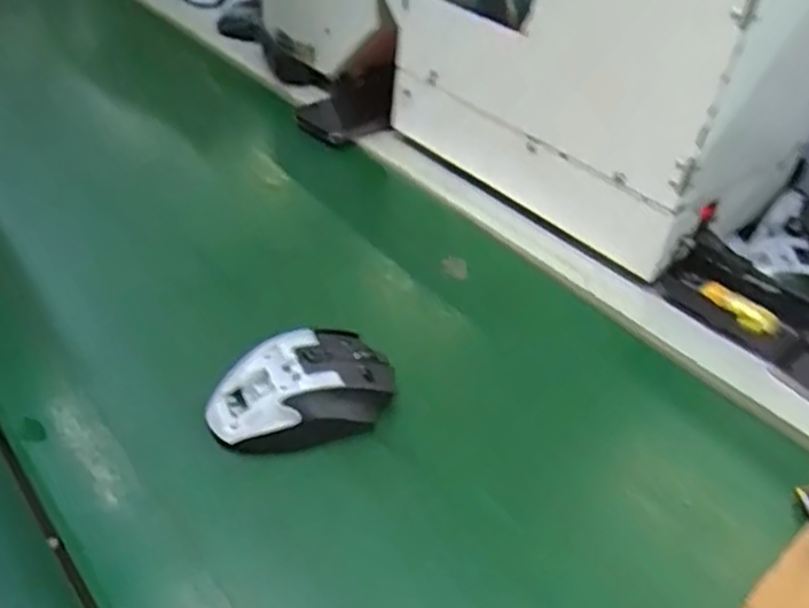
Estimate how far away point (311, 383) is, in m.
0.445
